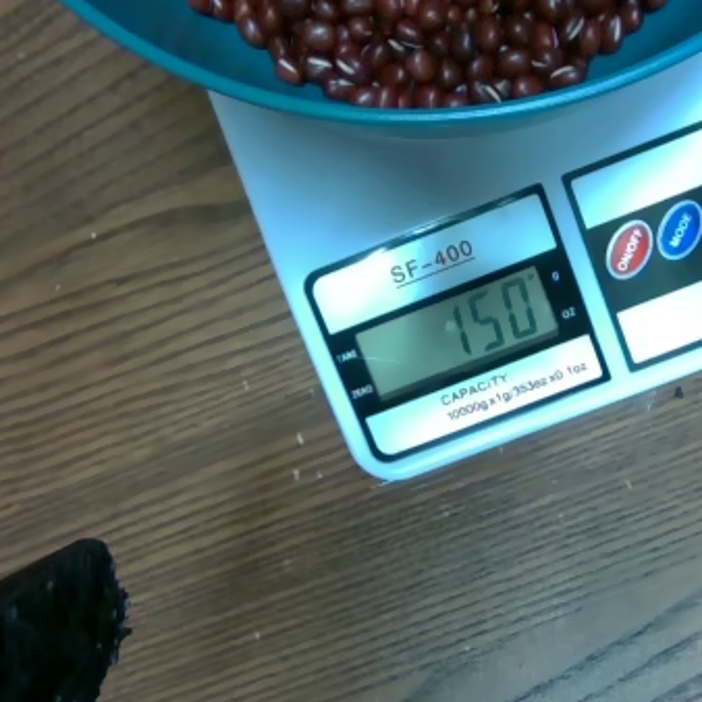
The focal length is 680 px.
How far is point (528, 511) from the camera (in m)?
0.200
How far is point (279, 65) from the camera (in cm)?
14.8
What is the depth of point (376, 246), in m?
0.179
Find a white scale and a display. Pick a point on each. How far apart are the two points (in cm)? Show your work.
White scale: pixel (534, 266), depth ≈ 17.9 cm
Display: pixel (497, 318), depth ≈ 18.1 cm
Offset across the image ≈ 1.7 cm
Depth offset = 18.1 − 17.9 = 0.2 cm
Total distance = √(offset across the image² + depth offset²) = √(1.7² + 0.2²) = 1.7 cm
